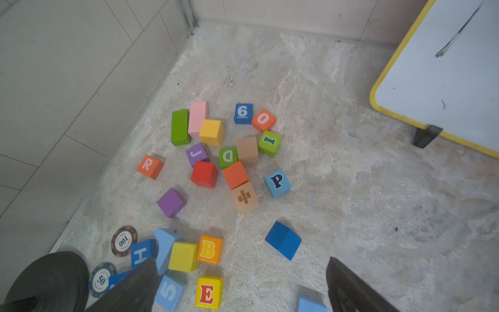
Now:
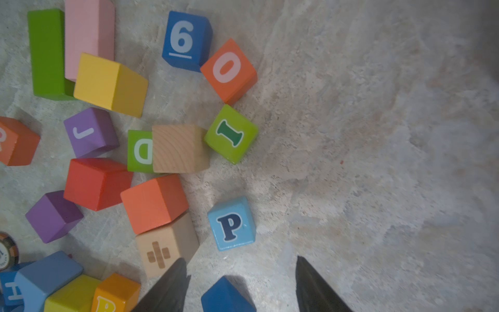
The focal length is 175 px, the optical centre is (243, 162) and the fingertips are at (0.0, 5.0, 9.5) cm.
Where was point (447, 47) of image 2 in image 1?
[348, 102]
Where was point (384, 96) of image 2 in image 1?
[331, 121]
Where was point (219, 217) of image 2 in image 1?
[271, 177]
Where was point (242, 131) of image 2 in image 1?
[275, 138]
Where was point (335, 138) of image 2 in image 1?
[316, 139]
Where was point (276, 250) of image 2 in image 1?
[303, 198]
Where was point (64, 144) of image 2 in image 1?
[177, 165]
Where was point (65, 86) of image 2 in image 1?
[187, 136]
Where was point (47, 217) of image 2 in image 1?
[172, 199]
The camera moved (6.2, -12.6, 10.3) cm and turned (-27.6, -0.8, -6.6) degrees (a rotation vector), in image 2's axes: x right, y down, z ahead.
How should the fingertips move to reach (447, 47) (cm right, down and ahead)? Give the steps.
In image 1: (348, 102)
Lens distortion: small, but non-square pixels can throw off triangulation
Depth by eye ~ 11.1 cm
Right of the camera ~ 12.9 cm
Down from the camera ~ -6.8 cm
Offset = (right, down, depth) - fingertips = (12.9, -6.8, 11.1) - (0.0, 5.0, 9.5) = (12.9, -11.8, 1.6) cm
Would closing now pinch that exact spot? no
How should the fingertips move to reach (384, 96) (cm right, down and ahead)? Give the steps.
In image 1: (331, 121)
Lens distortion: small, but non-square pixels can throw off triangulation
Depth by eye ~ 11.8 cm
Right of the camera ~ 9.6 cm
Down from the camera ~ -4.1 cm
Offset = (right, down, depth) - fingertips = (9.6, -4.1, 11.8) - (0.0, 5.0, 9.5) = (9.6, -9.1, 2.3) cm
Would closing now pinch that exact spot? no
